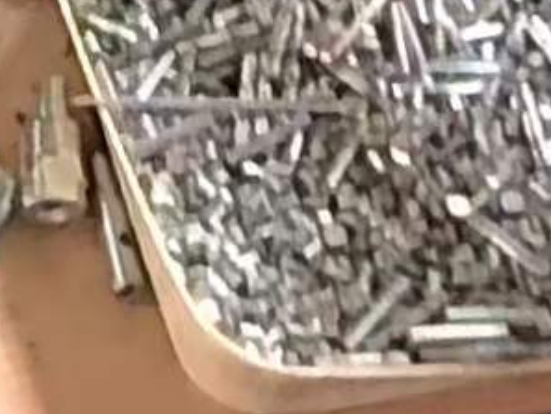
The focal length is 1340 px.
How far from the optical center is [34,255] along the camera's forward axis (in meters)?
0.443

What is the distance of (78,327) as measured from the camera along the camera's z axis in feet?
1.427

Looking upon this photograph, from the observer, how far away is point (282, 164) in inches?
16.28

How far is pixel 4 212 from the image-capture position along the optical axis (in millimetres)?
436

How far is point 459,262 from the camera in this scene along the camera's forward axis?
1.345 ft

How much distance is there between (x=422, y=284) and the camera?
0.405 m

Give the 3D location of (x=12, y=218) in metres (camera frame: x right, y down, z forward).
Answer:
(-0.087, 0.004, 0.441)

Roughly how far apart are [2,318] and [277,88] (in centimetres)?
11.5

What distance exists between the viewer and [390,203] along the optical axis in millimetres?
414

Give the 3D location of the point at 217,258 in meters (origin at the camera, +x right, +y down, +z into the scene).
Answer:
(-0.017, 0.015, 0.398)

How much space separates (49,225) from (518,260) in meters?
0.150

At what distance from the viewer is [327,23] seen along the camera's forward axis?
433mm

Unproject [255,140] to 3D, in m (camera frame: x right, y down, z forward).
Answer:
(-0.006, -0.021, 0.417)

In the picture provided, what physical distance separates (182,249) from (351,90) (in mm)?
74

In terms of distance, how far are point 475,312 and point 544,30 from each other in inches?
3.84

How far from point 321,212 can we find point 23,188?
0.339ft

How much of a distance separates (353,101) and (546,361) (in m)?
0.092

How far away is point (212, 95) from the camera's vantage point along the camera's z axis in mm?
423
